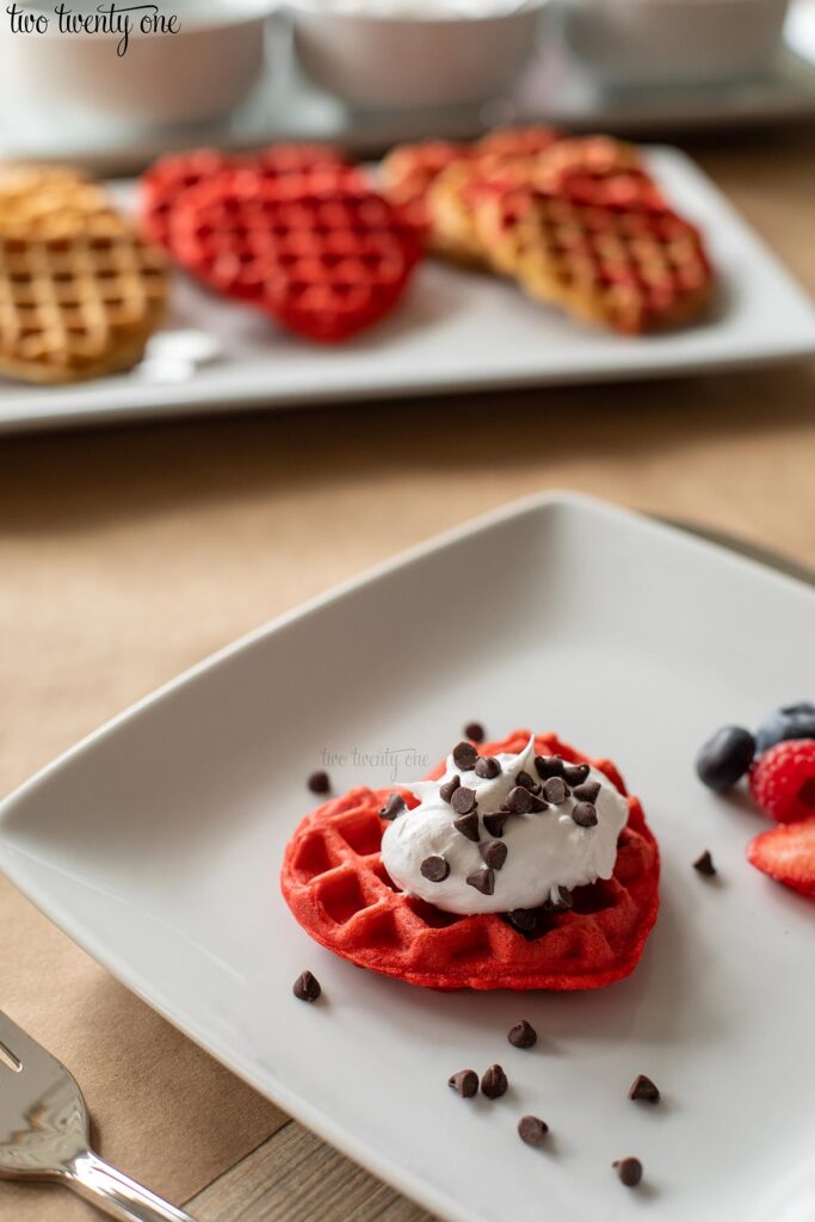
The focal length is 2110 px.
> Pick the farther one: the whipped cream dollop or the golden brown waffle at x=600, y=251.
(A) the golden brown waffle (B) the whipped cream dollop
(A) the golden brown waffle
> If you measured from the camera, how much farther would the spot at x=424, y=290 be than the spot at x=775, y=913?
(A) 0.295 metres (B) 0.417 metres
(A) 0.295 metres
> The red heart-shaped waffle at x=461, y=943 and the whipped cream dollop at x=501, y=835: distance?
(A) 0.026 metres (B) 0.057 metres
(A) 0.026 metres
